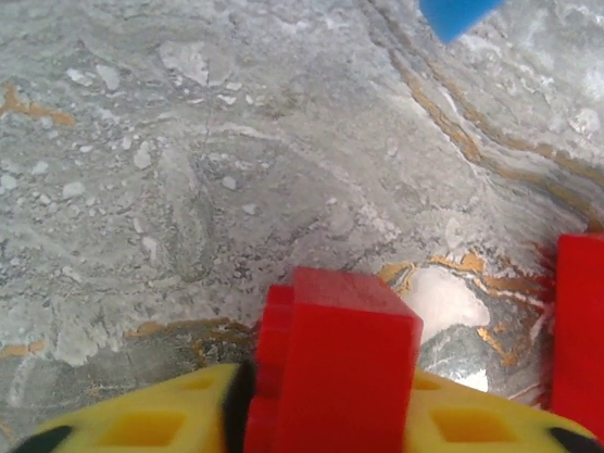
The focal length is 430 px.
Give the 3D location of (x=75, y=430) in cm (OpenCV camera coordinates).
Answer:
(-3.3, 3.0, 6.2)

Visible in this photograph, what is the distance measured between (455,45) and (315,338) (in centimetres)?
7.0

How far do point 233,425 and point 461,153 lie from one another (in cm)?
7.3

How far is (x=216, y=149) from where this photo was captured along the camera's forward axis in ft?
0.291

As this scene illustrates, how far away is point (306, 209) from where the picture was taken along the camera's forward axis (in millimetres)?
92

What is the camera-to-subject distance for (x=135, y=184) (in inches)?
3.46

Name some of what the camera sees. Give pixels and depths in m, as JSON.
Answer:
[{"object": "red brick", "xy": [337, 335], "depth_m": 0.063}, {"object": "marble table", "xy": [167, 127], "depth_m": 0.087}]

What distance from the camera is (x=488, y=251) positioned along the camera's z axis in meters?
0.096

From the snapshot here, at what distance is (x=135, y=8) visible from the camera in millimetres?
85

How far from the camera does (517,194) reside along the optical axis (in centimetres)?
9.6

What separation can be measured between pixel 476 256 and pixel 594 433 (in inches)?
1.66

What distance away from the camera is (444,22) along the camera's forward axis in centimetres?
6.4

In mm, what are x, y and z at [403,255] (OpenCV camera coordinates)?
(23, 6, 95)

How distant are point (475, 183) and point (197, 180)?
0.199ft

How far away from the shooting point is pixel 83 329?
9.0cm
